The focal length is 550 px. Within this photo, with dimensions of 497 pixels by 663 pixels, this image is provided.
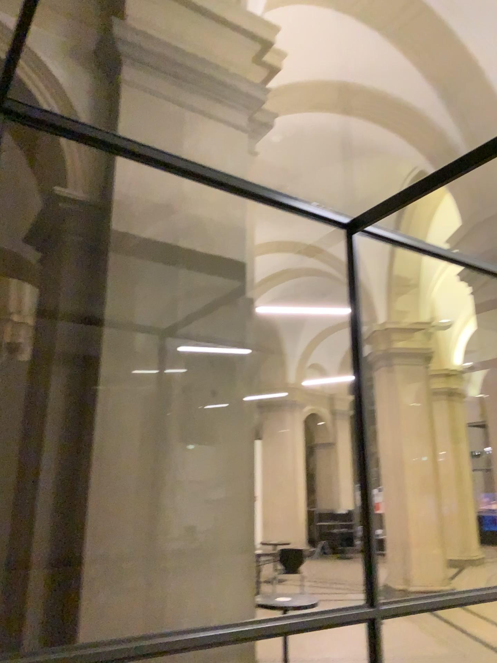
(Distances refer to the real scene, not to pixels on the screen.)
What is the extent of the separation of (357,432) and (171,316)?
117cm

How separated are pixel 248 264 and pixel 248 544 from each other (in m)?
1.68

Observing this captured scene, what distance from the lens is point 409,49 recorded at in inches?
80.1

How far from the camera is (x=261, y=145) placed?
2613mm

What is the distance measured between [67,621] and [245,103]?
235cm

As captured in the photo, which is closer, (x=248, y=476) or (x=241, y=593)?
(x=241, y=593)

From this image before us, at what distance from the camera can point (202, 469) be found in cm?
284

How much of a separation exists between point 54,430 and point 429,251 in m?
2.57

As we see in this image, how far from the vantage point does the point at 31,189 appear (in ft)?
9.71

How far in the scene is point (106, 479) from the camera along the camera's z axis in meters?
2.56

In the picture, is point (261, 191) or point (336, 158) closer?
point (336, 158)

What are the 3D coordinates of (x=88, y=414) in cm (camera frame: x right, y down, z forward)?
(-76, 43, 262)

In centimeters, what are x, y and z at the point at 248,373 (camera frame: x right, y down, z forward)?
(1, 30, 336)

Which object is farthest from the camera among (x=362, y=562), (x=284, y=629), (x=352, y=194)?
(x=352, y=194)

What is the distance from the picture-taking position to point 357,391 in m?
2.99

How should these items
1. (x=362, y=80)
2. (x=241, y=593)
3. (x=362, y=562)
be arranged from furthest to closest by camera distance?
(x=241, y=593) > (x=362, y=562) > (x=362, y=80)

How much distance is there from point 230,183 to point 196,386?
1074mm

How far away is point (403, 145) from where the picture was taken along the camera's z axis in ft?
8.57

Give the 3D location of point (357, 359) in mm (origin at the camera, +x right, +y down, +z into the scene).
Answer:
(607, 197, 3049)

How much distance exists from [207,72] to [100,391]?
59.3 inches

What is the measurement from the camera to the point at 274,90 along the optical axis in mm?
2264

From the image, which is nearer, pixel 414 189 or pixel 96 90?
pixel 96 90

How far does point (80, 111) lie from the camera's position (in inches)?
94.3
